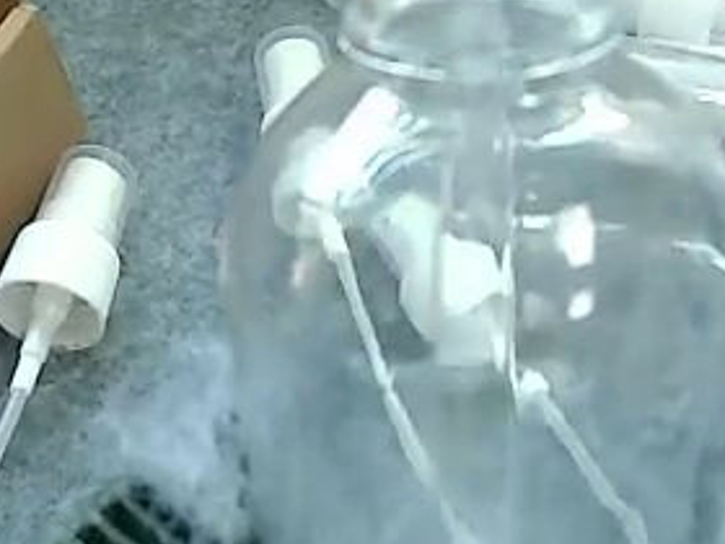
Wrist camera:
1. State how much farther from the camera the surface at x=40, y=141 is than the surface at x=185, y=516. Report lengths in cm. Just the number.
13.7
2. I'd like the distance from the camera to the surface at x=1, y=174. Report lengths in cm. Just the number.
23.9
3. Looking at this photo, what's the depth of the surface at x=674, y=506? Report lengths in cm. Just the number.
10.9
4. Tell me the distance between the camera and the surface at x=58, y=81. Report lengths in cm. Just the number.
24.8
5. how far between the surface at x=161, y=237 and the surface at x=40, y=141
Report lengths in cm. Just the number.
3.3
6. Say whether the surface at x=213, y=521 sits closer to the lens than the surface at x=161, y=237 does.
yes
